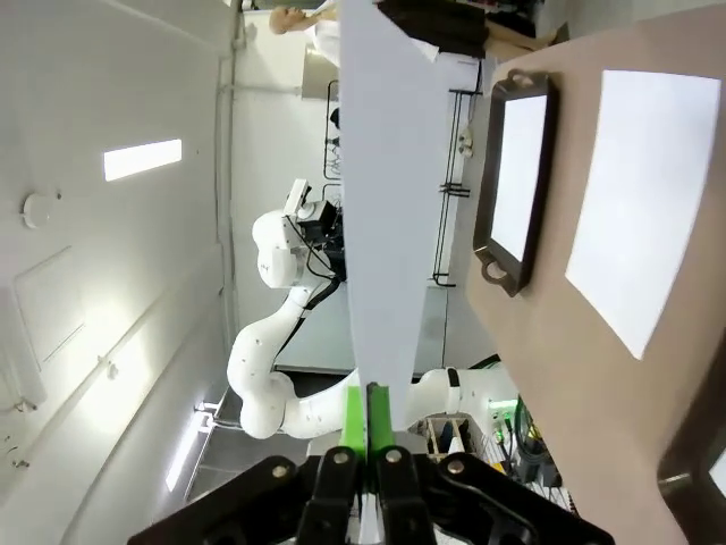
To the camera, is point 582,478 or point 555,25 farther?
point 555,25

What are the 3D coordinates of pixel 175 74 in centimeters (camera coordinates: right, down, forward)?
(-153.0, -169.8, 274.5)

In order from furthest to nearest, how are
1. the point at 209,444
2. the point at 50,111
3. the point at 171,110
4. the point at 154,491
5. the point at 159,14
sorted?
the point at 209,444
the point at 171,110
the point at 154,491
the point at 159,14
the point at 50,111

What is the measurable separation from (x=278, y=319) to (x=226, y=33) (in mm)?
3999

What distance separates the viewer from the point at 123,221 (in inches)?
91.16

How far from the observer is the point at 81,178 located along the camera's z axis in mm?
1791

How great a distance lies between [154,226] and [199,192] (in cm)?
98.2

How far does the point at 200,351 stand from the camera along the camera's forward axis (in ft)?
12.659

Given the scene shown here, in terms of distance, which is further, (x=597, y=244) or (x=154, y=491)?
(x=154, y=491)

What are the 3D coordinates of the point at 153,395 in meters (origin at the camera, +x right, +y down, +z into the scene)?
(-1.620, 0.844, 2.776)

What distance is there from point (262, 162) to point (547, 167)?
422.5 centimetres

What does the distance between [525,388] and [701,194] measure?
1.532ft

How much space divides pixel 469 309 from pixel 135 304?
10.285ft

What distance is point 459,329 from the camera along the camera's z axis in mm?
4448

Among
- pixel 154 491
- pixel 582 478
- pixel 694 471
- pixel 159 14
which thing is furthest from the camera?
pixel 154 491

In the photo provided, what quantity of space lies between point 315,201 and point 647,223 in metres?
0.593

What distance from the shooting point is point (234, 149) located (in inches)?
169.19

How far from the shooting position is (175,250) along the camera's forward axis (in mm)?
3223

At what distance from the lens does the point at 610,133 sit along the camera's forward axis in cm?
42.4

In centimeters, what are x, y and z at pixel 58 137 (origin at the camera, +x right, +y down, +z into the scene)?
(-152.4, -73.2, 152.9)

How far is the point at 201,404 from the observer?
383.8cm

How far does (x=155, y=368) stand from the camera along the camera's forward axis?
284.5cm

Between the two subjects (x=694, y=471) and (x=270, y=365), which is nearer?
(x=694, y=471)
